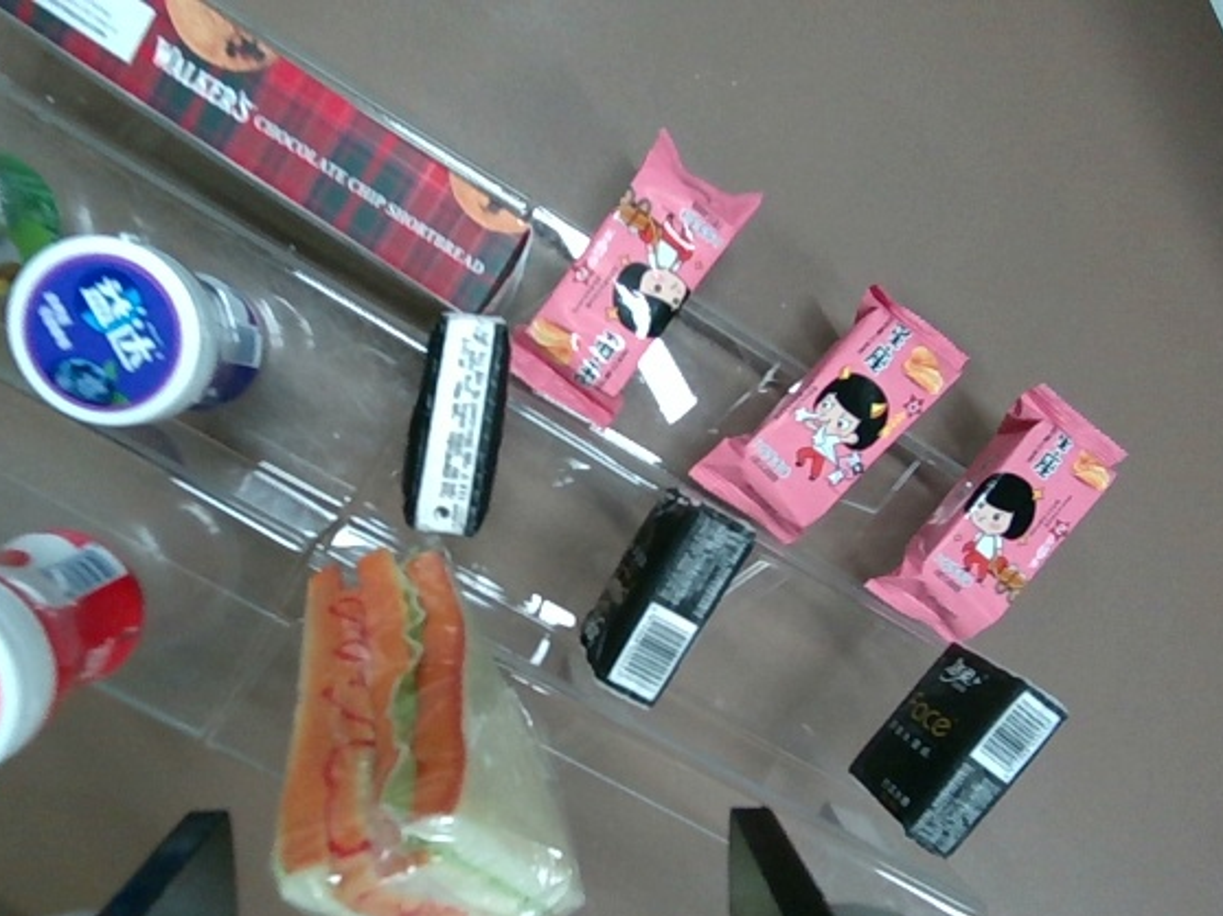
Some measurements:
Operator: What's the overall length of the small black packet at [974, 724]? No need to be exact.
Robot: I'd say 7 centimeters.
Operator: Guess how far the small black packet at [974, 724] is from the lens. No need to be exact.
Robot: The small black packet at [974, 724] sits about 32 centimeters away.
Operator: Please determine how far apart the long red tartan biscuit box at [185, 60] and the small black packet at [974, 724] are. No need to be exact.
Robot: I'd say 37 centimeters.
